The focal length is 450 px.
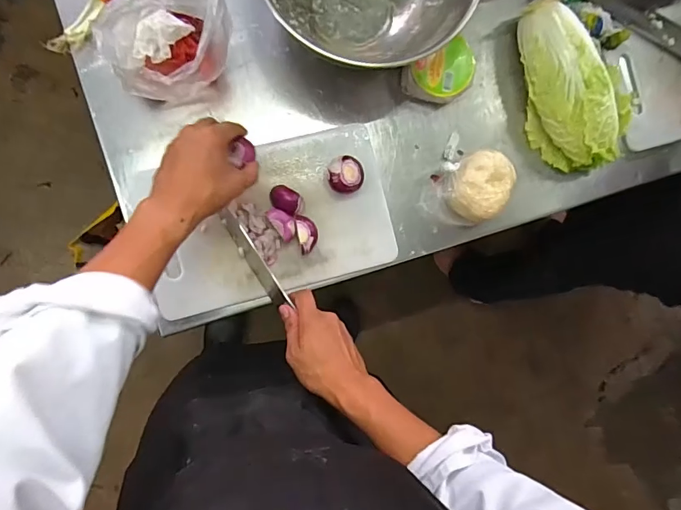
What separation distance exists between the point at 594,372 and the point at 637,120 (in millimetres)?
1141

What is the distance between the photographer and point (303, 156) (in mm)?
613

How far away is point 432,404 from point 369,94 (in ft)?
3.641

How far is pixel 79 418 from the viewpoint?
0.300 m

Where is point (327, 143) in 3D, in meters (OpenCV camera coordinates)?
(-0.018, -0.154, 0.618)

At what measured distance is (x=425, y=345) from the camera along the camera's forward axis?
4.785 ft

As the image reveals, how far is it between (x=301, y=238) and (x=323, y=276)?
0.066 meters

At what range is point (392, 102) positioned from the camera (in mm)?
640

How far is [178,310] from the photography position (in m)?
0.575

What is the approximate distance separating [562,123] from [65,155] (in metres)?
1.432

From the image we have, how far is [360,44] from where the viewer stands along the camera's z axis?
25.00 inches

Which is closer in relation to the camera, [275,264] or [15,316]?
[15,316]

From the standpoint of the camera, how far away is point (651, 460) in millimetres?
1653

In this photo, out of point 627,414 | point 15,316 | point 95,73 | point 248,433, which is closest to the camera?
point 15,316

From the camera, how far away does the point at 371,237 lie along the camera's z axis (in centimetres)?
62.5

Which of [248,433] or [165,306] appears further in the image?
[165,306]

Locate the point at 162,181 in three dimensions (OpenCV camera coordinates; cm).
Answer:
(-18.0, -7.4, 44.7)

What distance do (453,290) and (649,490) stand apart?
1.087 metres

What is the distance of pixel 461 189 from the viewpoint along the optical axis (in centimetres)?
60.8

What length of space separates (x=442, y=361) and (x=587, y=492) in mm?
729

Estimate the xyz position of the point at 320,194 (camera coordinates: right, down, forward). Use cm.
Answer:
(-2.8, -8.4, 62.0)

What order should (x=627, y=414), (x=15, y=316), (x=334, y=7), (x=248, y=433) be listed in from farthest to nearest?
(x=627, y=414)
(x=334, y=7)
(x=248, y=433)
(x=15, y=316)
